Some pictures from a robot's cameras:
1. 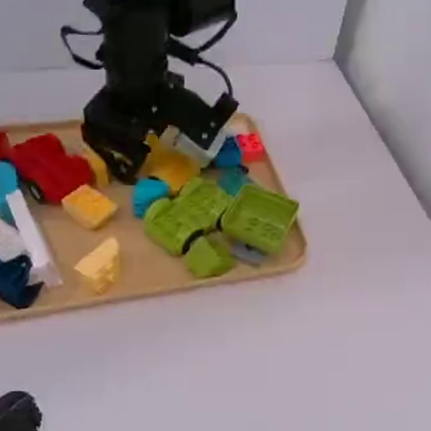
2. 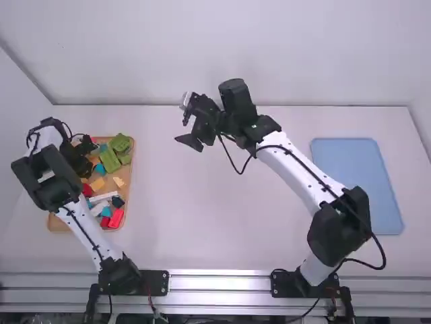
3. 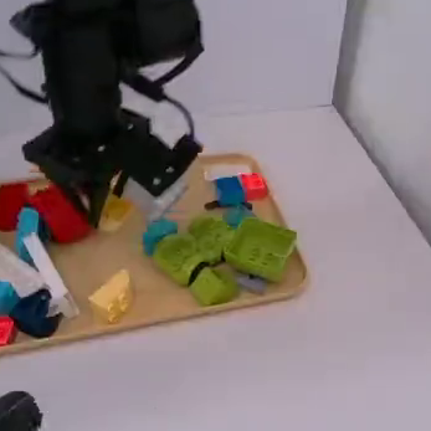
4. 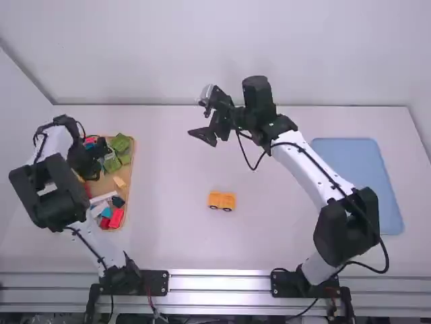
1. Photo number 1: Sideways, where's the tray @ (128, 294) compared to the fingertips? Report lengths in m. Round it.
0.13 m to the left
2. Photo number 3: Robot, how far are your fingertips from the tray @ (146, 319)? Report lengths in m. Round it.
0.42 m
